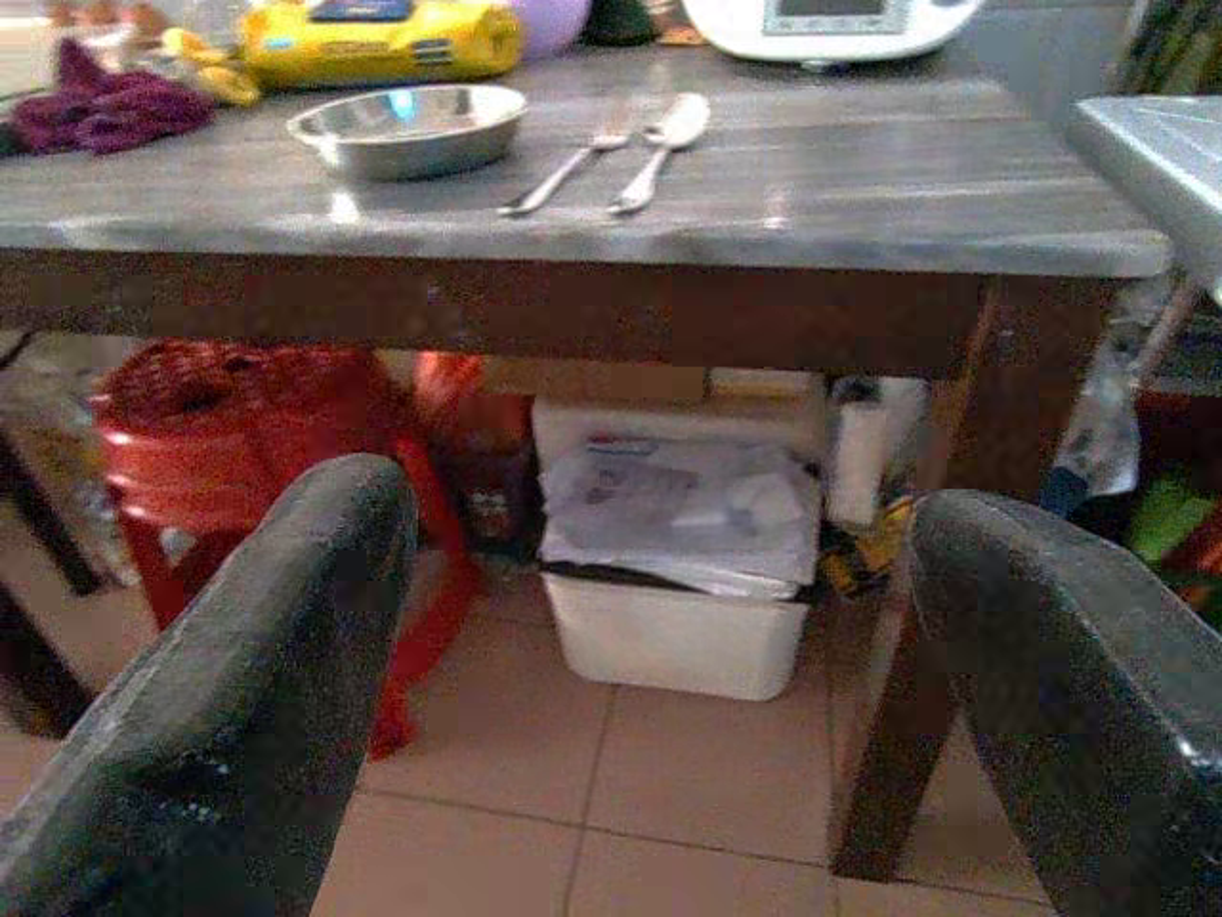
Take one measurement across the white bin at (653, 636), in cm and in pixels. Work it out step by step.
Physical span ≈ 29.2 cm
Edges: (557, 625), (794, 654)
Span in pixels = √((794 − 557)² + (654 − 625)²) = 239 px
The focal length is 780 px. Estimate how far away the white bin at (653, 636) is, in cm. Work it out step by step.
Distance from the camera = focal length × physical span ÷ span in pixels = 780 × 29.2 ÷ 239 = 95.3 cm
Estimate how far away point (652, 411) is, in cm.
97.5
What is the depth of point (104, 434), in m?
0.78
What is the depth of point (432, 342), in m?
0.47
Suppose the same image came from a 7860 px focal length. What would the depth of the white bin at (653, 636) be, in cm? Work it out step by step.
Distance from the camera = focal length × physical span ÷ span in pixels = 7860 × 29.2 ÷ 239 = 960.3 cm
